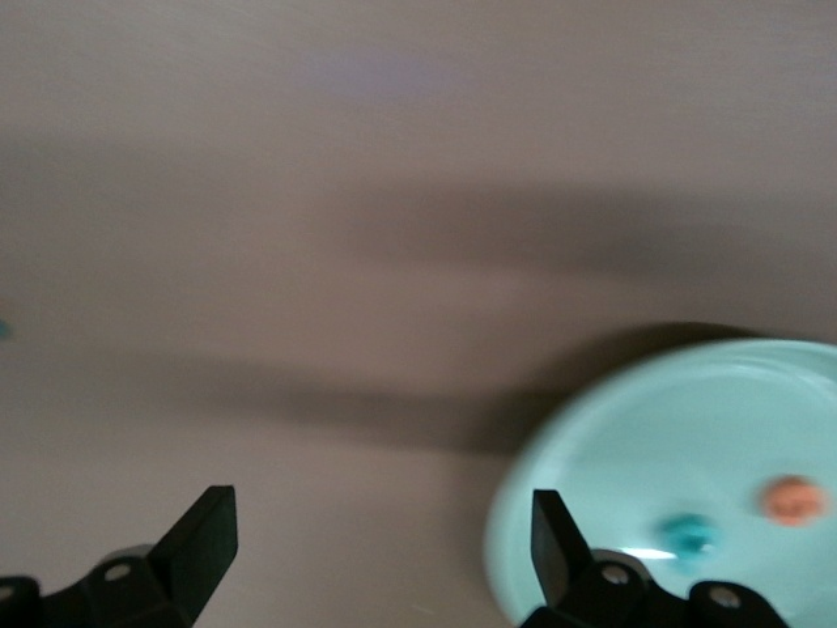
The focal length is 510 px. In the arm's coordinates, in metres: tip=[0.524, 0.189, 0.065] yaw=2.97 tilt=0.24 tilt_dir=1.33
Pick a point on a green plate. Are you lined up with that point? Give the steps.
Green plate: at (628, 446)
Spot straight below the gripper: (398, 394)
Gap right in the image ≈ 0.105 m
Gap up in the image ≈ -0.023 m
Image right, in the arm's axes = (cos(yaw), sin(yaw)) = (cos(2.97), sin(2.97)) = (-0.985, 0.171)
Image up, in the arm's axes = (-sin(yaw), cos(yaw)) = (-0.171, -0.985)
Move = gap right * image right + gap up * image up = 0.105 * (-0.985, 0.171) + (-0.023) * (-0.171, -0.985) = (-0.099, 0.041) m
New position = tip + move = (0.524, 0.189) + (-0.099, 0.041) = (0.425, 0.230) m
Length of the move = sqrt((-0.099)^2 + 0.041^2) = 0.107 m
Lined up (within 0.02 m)? 0.107 >= 0.02, so no
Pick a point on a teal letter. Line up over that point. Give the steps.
Teal letter: at (683, 531)
Spot straight below the gripper: (398, 394)
Gap right in the image ≈ 0.136 m
Gap up in the image ≈ -0.071 m
Image right, in the arm's axes = (cos(yaw), sin(yaw)) = (cos(2.97), sin(2.97)) = (-0.985, 0.171)
Image up, in the arm's axes = (-sin(yaw), cos(yaw)) = (-0.171, -0.985)
Move = gap right * image right + gap up * image up = 0.136 * (-0.985, 0.171) + (-0.071) * (-0.171, -0.985) = (-0.122, 0.093) m
New position = tip + move = (0.524, 0.189) + (-0.122, 0.093) = (0.402, 0.282) m
Length of the move = sqrt((-0.122)^2 + 0.093^2) = 0.153 m
Lined up already (within 0.02 m)? 0.153 >= 0.02, so no
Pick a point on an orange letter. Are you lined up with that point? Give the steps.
Orange letter: at (794, 497)
Spot straight below the gripper: (398, 394)
Gap right in the image ≈ 0.187 m
Gap up in the image ≈ -0.053 m
Image right, in the arm's axes = (cos(yaw), sin(yaw)) = (cos(2.97), sin(2.97)) = (-0.985, 0.171)
Image up, in the arm's axes = (-sin(yaw), cos(yaw)) = (-0.171, -0.985)
Move = gap right * image right + gap up * image up = 0.187 * (-0.985, 0.171) + (-0.053) * (-0.171, -0.985) = (-0.175, 0.084) m
New position = tip + move = (0.524, 0.189) + (-0.175, 0.084) = (0.349, 0.273) m
Length of the move = sqrt((-0.175)^2 + 0.084^2) = 0.194 m
Lined up (within 0.02 m)? 0.194 >= 0.02, so no
